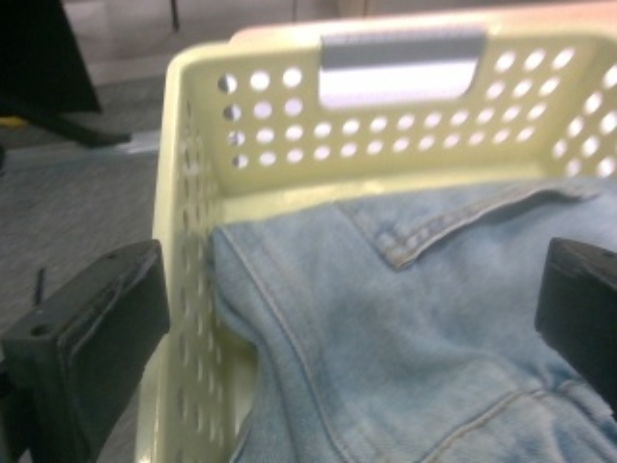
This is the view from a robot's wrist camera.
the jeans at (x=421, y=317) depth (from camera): 0.146 m.
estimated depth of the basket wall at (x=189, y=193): 0.158 m.
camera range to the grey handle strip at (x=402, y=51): 0.192 m.
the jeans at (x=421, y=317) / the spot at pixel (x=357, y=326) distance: 0.023 m.
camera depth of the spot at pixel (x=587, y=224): 0.154 m.
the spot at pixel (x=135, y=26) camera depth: 1.480 m.
